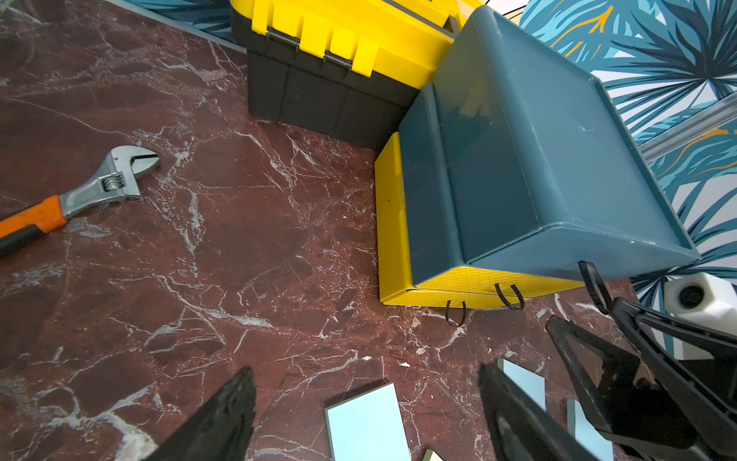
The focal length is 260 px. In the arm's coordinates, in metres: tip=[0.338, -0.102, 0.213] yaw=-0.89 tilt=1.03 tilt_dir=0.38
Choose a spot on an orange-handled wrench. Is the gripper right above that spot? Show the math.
Orange-handled wrench: at (129, 162)
Spot straight below the gripper: (278, 376)
Gap right in the picture ≈ -0.177 m
Gap up in the picture ≈ 0.179 m
Picture right, in the arm's axes = (cos(yaw), sin(yaw)) = (cos(-0.89), sin(-0.89)) = (0.629, -0.777)
Picture up, in the arm's axes = (-sin(yaw), cos(yaw)) = (0.777, 0.629)
Move = gap right · picture right + gap up · picture up = -0.177 · (0.629, -0.777) + 0.179 · (0.777, 0.629) = (0.028, 0.250) m
New position = tip + move = (0.338, -0.102) + (0.028, 0.250) = (0.366, 0.148) m
Length of the move = √(0.028² + 0.250²) = 0.252 m
Lined up (within 0.02 m)? 0.252 ≥ 0.02, so no
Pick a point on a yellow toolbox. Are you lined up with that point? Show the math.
Yellow toolbox: at (466, 284)
Spot straight below the gripper: (278, 376)
Gap right in the picture ≈ 0.144 m
Gap up in the picture ≈ 0.073 m
Picture right, in the arm's axes = (cos(yaw), sin(yaw)) = (cos(-0.89), sin(-0.89)) = (0.629, -0.777)
Picture up, in the arm's axes = (-sin(yaw), cos(yaw)) = (0.777, 0.629)
Move = gap right · picture right + gap up · picture up = 0.144 · (0.629, -0.777) + 0.073 · (0.777, 0.629) = (0.147, -0.066) m
New position = tip + move = (0.338, -0.102) + (0.147, -0.066) = (0.485, -0.168) m
Length of the move = √(0.147² + (-0.066)²) = 0.161 m
Lined up (within 0.02 m)? 0.161 ≥ 0.02, so no
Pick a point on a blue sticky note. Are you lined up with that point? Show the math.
Blue sticky note: at (364, 420)
Spot straight below the gripper: (278, 376)
Gap right in the picture ≈ 0.089 m
Gap up in the picture ≈ -0.036 m
Picture right, in the arm's axes = (cos(yaw), sin(yaw)) = (cos(-0.89), sin(-0.89)) = (0.629, -0.777)
Picture up, in the arm's axes = (-sin(yaw), cos(yaw)) = (0.777, 0.629)
Move = gap right · picture right + gap up · picture up = 0.089 · (0.629, -0.777) + (-0.036) · (0.777, 0.629) = (0.028, -0.092) m
New position = tip + move = (0.338, -0.102) + (0.028, -0.092) = (0.366, -0.194) m
Length of the move = √(0.028² + (-0.092)²) = 0.096 m
Lined up (within 0.02 m)? 0.096 ≥ 0.02, so no
